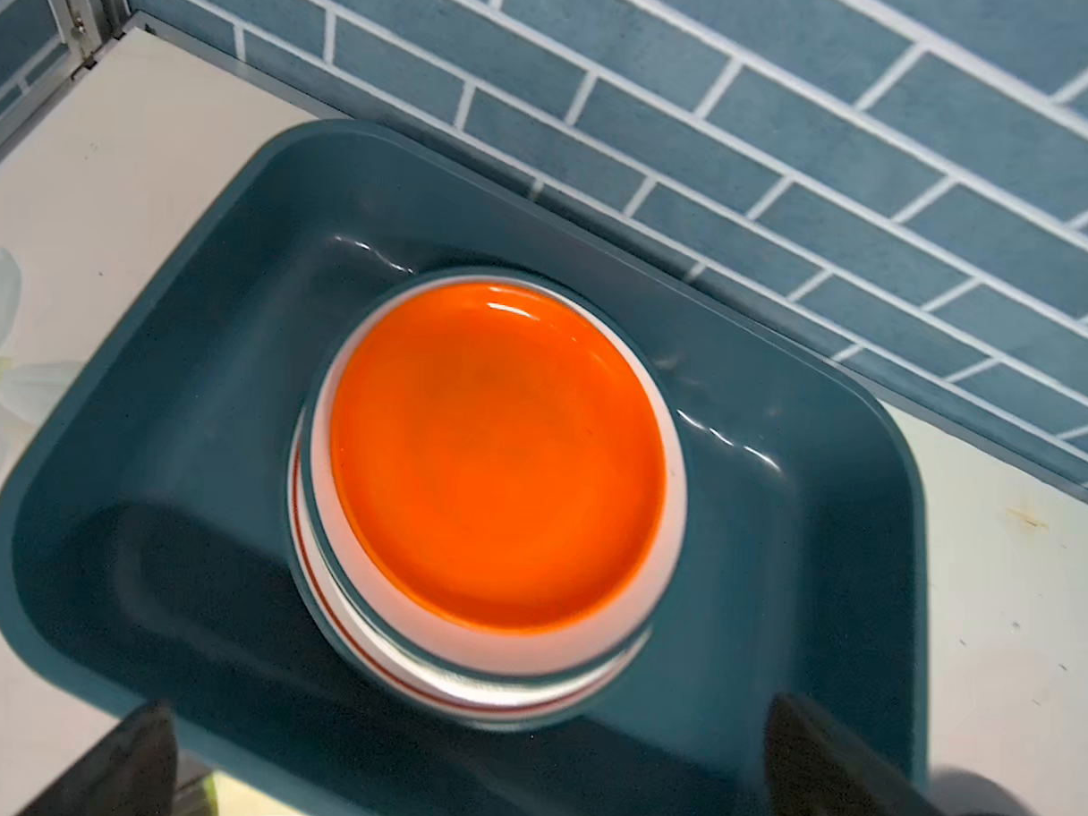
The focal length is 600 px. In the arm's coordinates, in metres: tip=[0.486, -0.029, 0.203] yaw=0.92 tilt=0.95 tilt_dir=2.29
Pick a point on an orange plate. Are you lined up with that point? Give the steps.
Orange plate: at (493, 425)
Where the gripper would land if lowered straight down: (341, 705)
Offset right in the picture ~ 0.053 m
Offset up in the picture ~ 0.103 m
Picture right, in the arm's axes = (cos(yaw), sin(yaw)) = (cos(0.92), sin(0.92)) = (0.606, 0.796)
Picture up, in the arm's axes = (-sin(yaw), cos(yaw)) = (-0.796, 0.606)
Move = offset right * picture right + offset up * picture up = 0.053 * (0.606, 0.796) + 0.103 * (-0.796, 0.606) = (-0.050, 0.105) m
Goal = tip + move = (0.486, -0.029) + (-0.050, 0.105) = (0.436, 0.076) m
Distance to move = sqrt((-0.050)**2 + 0.105**2) = 0.116 m
Lined up (within 0.02 m)? 0.116 >= 0.02, so no
